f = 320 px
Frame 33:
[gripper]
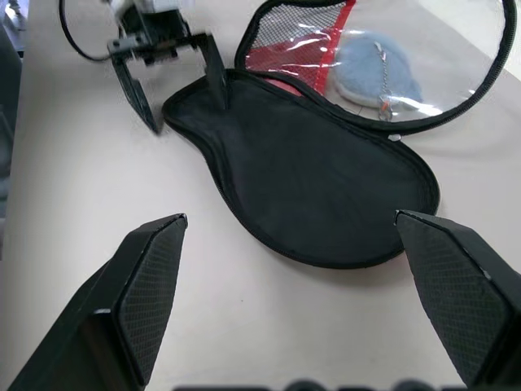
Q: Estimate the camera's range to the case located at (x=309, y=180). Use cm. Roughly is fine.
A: 26
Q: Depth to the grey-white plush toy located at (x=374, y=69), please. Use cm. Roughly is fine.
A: 35
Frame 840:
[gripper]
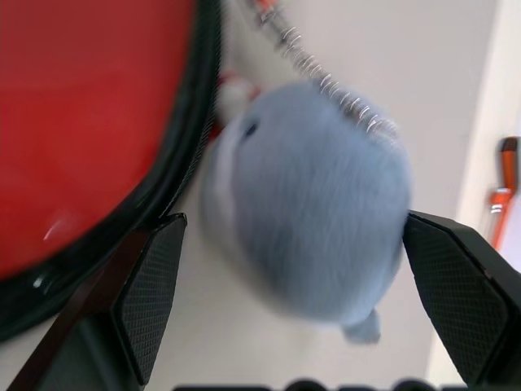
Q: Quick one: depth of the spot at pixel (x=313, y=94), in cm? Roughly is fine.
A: 9
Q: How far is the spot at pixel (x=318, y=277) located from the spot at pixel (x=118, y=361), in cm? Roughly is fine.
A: 5
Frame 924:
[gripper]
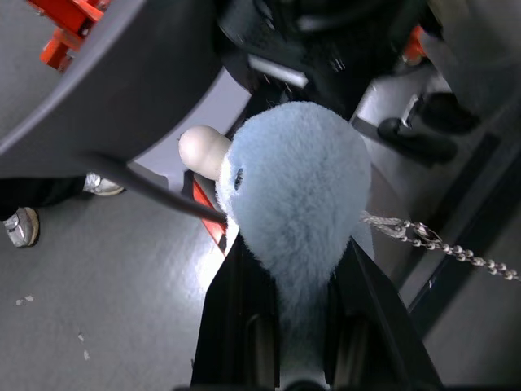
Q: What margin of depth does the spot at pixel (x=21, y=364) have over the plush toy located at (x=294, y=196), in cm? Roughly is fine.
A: 82
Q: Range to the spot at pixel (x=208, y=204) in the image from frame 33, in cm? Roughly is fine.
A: 25
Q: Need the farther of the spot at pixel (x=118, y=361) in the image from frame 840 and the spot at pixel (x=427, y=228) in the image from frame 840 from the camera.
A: spot at pixel (x=427, y=228) in the image from frame 840
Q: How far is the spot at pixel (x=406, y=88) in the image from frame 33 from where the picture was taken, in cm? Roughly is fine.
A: 34
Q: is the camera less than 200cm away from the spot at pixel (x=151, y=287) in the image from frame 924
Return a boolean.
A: true
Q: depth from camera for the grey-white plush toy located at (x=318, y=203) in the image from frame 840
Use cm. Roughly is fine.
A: 8
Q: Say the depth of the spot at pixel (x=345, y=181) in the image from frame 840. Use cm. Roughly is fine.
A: 8
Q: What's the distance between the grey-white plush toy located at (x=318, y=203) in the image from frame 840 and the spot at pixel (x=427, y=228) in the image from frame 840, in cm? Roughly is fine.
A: 3
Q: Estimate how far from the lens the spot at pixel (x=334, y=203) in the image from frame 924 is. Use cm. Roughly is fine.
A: 7
